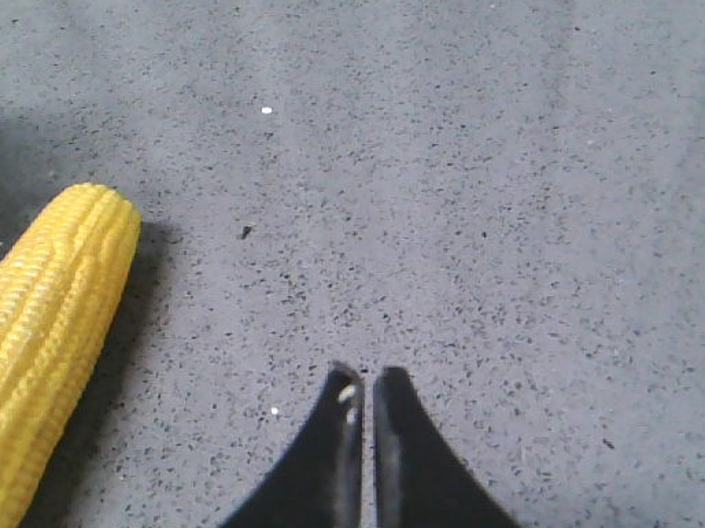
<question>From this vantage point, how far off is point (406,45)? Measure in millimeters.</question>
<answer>417 millimeters</answer>
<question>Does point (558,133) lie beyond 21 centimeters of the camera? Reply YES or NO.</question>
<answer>YES</answer>
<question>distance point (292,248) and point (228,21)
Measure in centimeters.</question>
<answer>22.8 centimeters</answer>
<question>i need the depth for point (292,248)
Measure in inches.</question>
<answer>12.3 inches</answer>
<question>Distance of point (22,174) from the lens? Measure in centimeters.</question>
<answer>37.2 centimeters</answer>
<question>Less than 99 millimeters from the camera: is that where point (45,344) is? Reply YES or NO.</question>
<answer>NO</answer>
